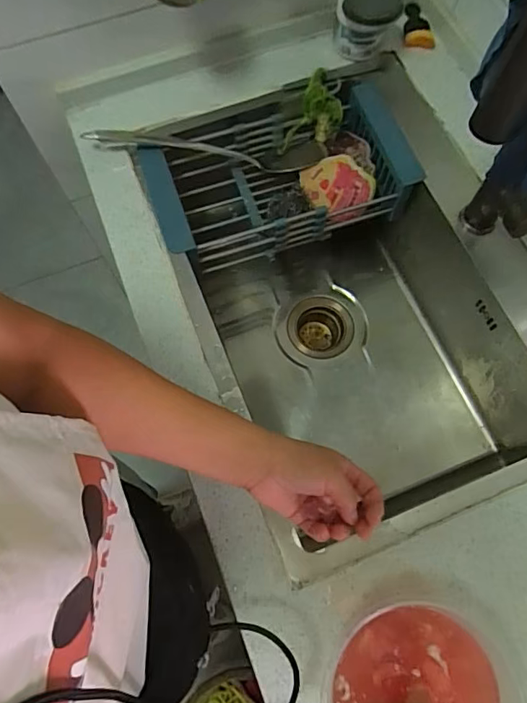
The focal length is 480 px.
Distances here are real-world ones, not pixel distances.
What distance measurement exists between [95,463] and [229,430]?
0.11m

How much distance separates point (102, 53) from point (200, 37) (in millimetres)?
146

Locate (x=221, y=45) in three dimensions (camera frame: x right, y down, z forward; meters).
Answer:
(-0.064, -0.462, 0.724)

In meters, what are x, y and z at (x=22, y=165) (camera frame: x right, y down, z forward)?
(-0.855, -0.658, 1.702)

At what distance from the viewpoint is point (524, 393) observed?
2.105ft

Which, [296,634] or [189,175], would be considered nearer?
[296,634]

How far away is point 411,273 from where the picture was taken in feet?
2.72

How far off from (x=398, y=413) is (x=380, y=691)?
1.343 feet

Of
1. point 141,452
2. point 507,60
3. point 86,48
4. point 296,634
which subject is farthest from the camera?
point 86,48

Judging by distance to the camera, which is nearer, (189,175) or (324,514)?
(324,514)

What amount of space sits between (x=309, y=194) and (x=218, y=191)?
0.480 ft

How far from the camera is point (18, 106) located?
69.9 centimetres

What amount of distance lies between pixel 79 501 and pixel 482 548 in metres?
0.44

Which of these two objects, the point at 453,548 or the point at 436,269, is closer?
the point at 453,548

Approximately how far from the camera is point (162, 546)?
19.01 inches

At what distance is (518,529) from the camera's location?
1.725 feet

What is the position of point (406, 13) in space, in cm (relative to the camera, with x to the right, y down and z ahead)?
(23.1, -54.5, 77.5)

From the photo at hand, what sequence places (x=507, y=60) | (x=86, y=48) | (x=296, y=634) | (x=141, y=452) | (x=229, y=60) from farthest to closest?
(x=229, y=60) → (x=86, y=48) → (x=296, y=634) → (x=141, y=452) → (x=507, y=60)

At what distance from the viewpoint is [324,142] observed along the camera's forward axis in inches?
30.61

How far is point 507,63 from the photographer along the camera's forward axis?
31.1 cm

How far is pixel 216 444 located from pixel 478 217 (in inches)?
18.80

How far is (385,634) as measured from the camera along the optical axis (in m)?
0.45

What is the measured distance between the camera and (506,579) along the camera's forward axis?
50.8cm
